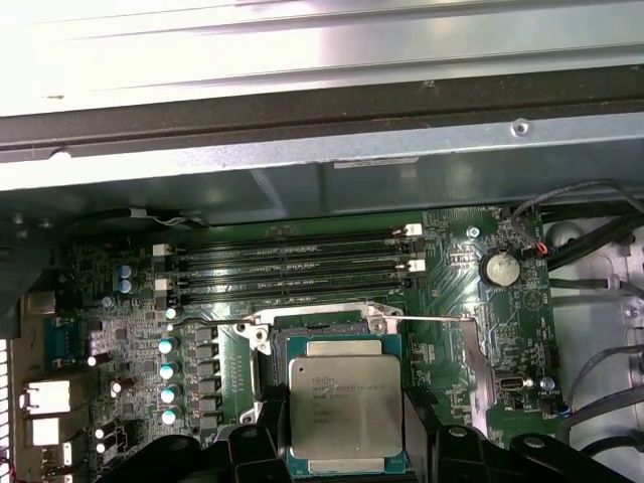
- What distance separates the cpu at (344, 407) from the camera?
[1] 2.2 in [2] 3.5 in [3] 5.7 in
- 3
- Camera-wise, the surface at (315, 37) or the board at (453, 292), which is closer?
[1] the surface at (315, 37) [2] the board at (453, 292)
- 2
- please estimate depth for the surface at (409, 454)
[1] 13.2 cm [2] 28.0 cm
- 1
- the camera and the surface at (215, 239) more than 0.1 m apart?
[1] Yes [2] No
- 1
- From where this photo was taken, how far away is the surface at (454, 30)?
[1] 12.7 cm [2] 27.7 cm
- 2
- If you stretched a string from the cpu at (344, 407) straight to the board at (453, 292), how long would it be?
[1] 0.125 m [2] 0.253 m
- 1
